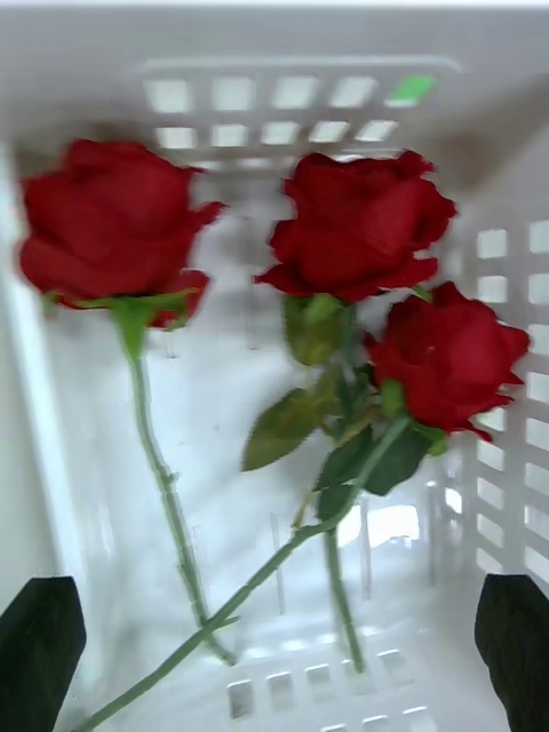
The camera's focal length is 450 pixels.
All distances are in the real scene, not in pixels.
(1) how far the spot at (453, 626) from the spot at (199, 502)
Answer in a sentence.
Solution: From the spot at (453, 626) to the spot at (199, 502) it is 190 mm.
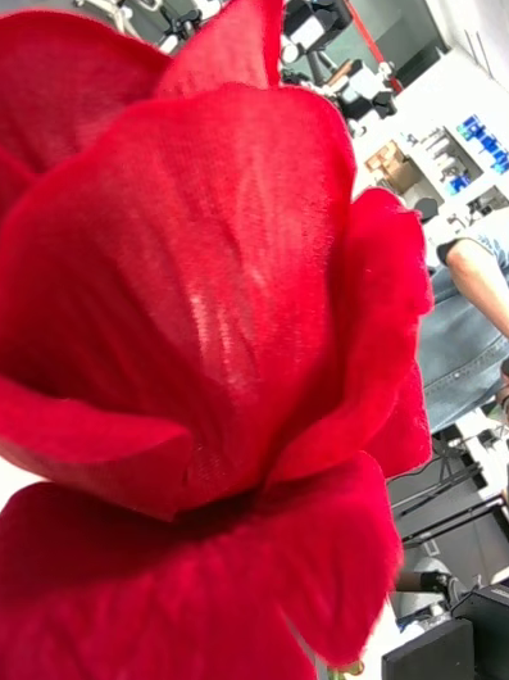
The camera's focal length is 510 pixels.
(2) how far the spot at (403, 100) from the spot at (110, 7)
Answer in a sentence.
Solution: From the spot at (403, 100) to the spot at (110, 7) it is 3515 mm.
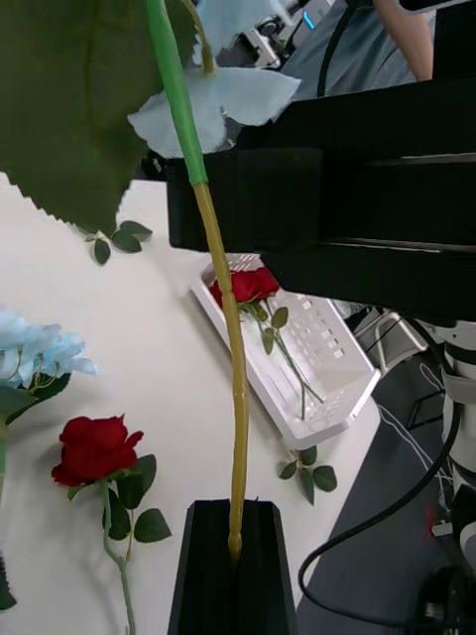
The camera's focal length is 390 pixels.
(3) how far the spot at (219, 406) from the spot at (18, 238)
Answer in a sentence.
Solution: From the spot at (219, 406) to the spot at (18, 238) it is 370 mm.
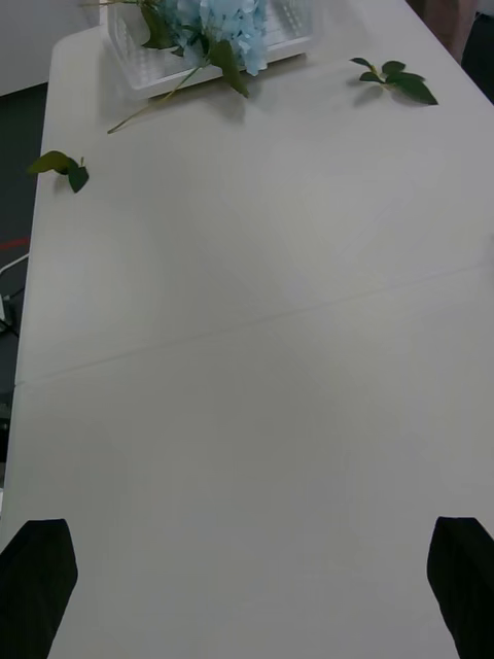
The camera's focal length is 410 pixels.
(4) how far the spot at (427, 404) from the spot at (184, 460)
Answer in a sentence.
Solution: From the spot at (427, 404) to the spot at (184, 460) it is 255 mm.
